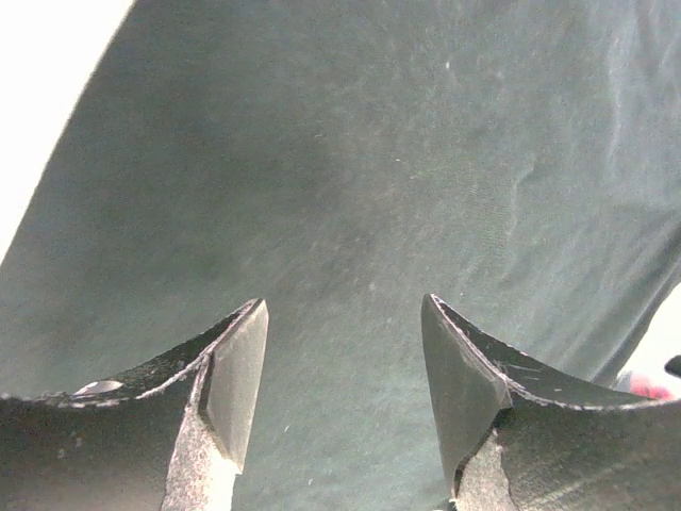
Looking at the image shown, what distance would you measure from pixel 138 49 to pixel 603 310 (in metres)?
0.483

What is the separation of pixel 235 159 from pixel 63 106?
5.2 centimetres

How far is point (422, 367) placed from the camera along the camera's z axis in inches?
10.92

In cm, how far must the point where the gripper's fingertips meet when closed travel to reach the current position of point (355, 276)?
5.8

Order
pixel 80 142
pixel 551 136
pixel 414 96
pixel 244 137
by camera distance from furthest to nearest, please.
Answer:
pixel 551 136 → pixel 414 96 → pixel 244 137 → pixel 80 142

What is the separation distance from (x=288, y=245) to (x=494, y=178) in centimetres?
13.2

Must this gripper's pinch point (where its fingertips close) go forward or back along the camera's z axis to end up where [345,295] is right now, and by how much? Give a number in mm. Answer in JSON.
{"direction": "forward", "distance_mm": 58}

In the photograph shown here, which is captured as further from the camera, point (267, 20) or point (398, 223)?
point (398, 223)

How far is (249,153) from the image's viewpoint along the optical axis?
5.89 inches

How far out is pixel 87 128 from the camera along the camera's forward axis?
0.118 metres

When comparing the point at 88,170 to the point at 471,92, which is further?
the point at 471,92

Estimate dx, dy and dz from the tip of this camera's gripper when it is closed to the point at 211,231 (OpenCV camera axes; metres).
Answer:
(-0.048, -0.028, 0.004)

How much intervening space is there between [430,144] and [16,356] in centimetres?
18.2

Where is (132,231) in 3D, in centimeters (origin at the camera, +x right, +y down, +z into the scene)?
(-7.1, -0.9, 13.7)

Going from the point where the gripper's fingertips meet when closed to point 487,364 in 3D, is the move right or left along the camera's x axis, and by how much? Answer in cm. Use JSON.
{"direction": "right", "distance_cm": 3.1}

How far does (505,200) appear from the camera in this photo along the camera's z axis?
0.255m

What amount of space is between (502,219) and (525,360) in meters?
0.185

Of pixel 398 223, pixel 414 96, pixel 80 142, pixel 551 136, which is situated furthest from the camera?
pixel 551 136

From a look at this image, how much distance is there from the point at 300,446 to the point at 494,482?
0.588ft

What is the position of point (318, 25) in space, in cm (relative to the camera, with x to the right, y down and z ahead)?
(-1.0, -8.1, 14.5)

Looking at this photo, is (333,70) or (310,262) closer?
(333,70)

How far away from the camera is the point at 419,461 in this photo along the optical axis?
0.334 metres

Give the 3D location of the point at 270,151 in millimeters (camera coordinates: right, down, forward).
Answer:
(-28, -39, 154)

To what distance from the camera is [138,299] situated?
0.147 meters

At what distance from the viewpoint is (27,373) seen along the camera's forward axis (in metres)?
0.136

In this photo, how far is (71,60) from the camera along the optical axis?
110 mm

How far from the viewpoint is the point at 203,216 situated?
0.489 feet
